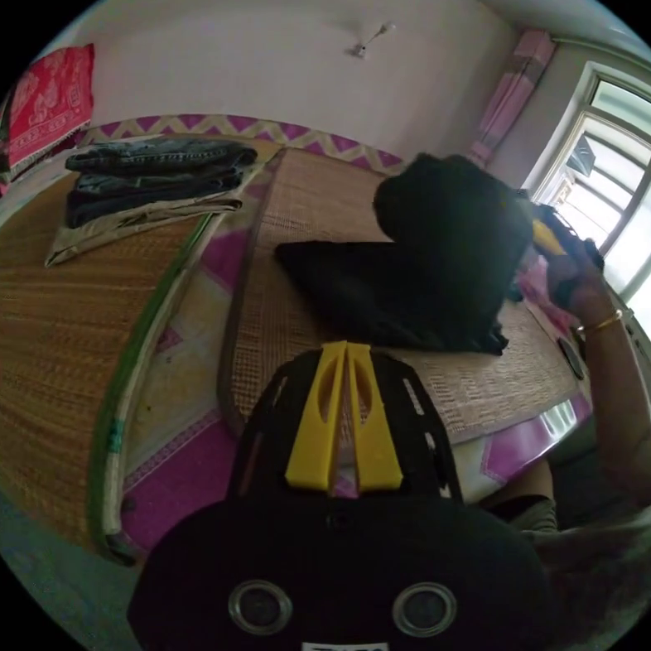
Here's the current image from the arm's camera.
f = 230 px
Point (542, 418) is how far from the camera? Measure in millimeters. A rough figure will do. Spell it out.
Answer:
three hundred sixty-six millimetres
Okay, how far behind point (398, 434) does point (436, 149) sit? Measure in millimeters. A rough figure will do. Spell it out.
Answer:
one thousand six hundred forty millimetres
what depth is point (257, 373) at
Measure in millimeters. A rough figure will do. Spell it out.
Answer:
two hundred seventy-four millimetres
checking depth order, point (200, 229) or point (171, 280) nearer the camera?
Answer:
point (171, 280)
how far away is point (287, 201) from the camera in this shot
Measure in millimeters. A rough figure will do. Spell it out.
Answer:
six hundred seventy-eight millimetres
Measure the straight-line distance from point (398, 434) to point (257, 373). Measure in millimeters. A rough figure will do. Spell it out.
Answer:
two hundred thirty-one millimetres
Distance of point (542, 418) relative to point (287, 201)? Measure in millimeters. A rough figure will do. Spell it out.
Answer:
nine hundred eleven millimetres
